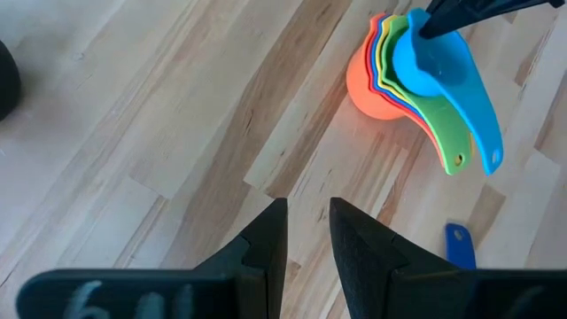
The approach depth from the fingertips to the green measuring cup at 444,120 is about 139 mm.
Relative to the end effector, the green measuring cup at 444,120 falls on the right.
